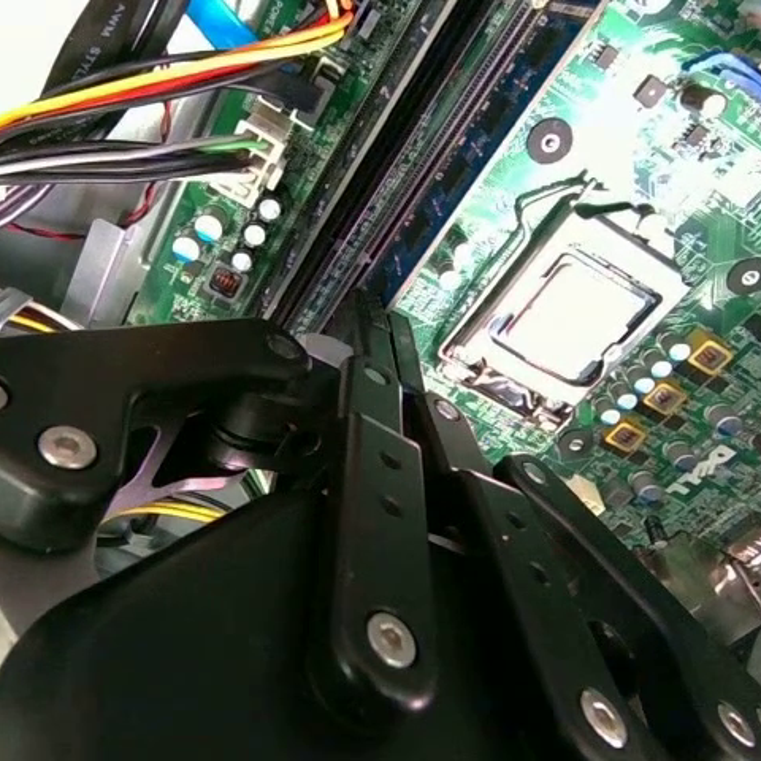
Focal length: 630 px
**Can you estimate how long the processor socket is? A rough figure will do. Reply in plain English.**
I'd guess 7 cm.

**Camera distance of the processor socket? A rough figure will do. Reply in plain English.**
The depth is 18 cm.

